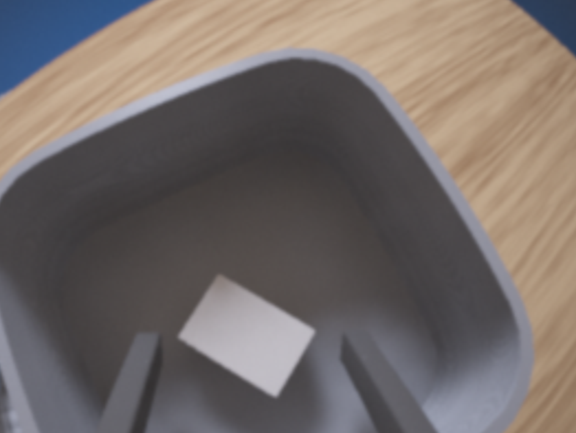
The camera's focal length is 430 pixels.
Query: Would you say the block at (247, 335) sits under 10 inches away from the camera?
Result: Yes
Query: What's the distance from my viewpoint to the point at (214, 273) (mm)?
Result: 167
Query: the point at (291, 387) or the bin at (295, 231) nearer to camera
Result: point at (291, 387)
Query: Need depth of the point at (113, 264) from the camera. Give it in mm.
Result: 165
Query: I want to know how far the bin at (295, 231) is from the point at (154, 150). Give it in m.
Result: 0.066
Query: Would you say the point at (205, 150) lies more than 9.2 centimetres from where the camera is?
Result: Yes
